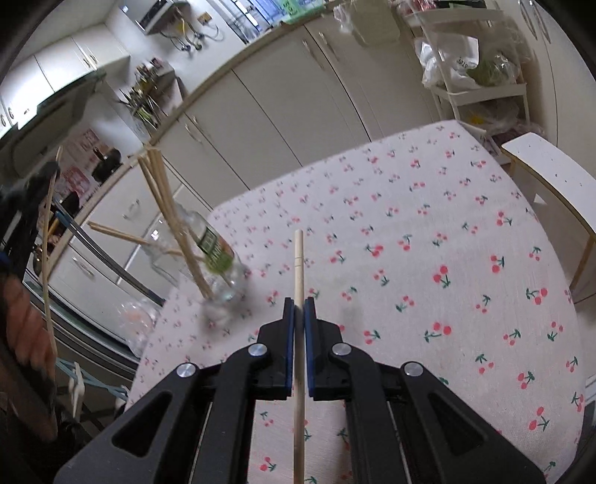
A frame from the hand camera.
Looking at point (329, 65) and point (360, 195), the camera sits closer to point (360, 195).
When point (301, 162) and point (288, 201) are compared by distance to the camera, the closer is point (288, 201).
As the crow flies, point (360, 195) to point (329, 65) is 788 millimeters.
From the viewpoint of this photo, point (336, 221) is 253 millimeters away.
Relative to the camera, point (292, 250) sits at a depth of 262 millimeters.
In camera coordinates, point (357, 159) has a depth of 306 millimeters.
